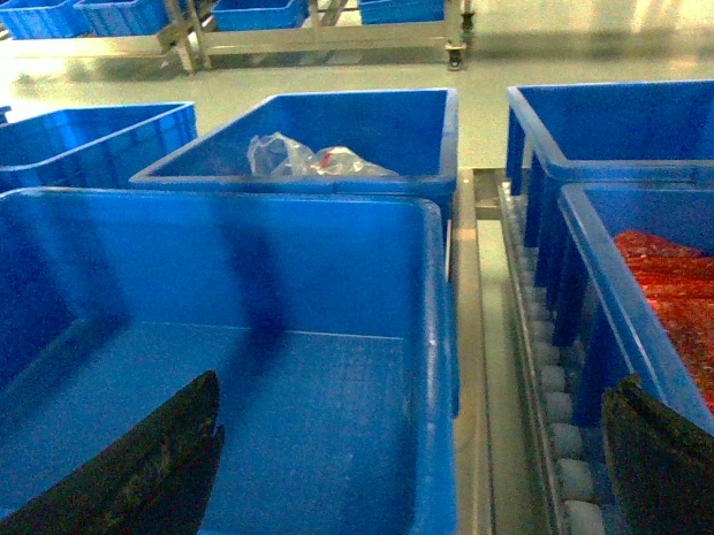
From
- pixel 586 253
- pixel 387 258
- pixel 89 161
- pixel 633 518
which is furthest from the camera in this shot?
pixel 89 161

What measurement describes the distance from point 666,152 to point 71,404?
0.962 metres

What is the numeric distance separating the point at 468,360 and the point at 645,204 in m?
0.218

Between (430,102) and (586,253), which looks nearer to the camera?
(586,253)

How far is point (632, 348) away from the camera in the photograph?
23.4 centimetres

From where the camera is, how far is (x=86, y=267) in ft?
1.673

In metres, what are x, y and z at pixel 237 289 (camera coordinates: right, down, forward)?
(-0.128, 0.024, 0.501)

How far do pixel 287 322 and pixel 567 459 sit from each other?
30.3cm

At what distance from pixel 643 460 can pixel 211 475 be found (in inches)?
3.33

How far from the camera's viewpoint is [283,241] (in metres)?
0.461

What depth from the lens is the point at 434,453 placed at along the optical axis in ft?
0.624

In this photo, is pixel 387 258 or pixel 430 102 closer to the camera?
pixel 387 258

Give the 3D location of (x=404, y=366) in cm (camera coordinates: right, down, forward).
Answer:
(4.6, 9.6, 44.6)

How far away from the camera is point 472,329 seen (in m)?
0.489

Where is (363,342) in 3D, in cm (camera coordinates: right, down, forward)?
(0.7, 7.8, 47.7)

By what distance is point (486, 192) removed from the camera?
0.905 meters

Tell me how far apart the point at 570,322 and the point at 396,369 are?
0.564ft

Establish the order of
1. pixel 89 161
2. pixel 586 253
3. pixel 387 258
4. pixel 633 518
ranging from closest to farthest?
1. pixel 633 518
2. pixel 586 253
3. pixel 387 258
4. pixel 89 161

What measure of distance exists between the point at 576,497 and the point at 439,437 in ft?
0.720

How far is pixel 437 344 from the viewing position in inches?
9.90

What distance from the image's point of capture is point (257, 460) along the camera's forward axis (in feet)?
1.229

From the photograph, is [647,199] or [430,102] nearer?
[647,199]

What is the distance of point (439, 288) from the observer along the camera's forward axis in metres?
0.301
